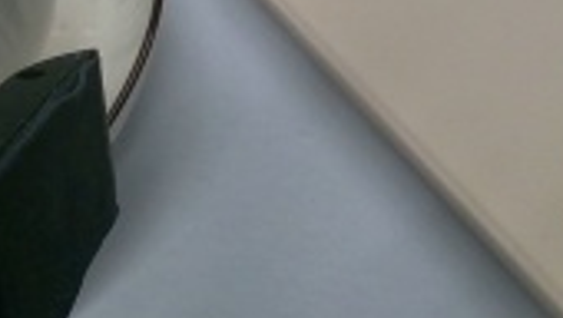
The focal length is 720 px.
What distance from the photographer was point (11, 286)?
0.079m

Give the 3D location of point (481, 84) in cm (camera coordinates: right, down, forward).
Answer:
(5.6, -2.1, 20.0)

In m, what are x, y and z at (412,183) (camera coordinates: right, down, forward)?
(0.035, 0.006, 0.190)

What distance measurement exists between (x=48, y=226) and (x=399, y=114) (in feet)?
0.424

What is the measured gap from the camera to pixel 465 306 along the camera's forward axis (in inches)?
6.77

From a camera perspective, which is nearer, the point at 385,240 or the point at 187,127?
the point at 385,240

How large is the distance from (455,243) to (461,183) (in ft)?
0.053

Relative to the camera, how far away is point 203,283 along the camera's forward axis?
187 millimetres

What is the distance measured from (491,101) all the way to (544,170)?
2.5 cm

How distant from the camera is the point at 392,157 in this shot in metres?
0.195

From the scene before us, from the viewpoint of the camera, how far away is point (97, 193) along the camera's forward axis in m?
0.102

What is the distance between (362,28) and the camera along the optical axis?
0.217 meters

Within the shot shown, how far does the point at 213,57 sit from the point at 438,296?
0.100m

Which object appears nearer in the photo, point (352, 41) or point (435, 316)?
point (435, 316)

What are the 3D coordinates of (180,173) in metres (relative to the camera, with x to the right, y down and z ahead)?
(-0.028, 0.004, 0.204)

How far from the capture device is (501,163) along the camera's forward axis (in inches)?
7.36

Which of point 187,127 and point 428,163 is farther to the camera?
point 187,127

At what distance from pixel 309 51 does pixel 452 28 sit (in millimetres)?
43

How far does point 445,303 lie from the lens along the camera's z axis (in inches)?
6.83

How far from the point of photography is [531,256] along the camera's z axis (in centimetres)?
17.4
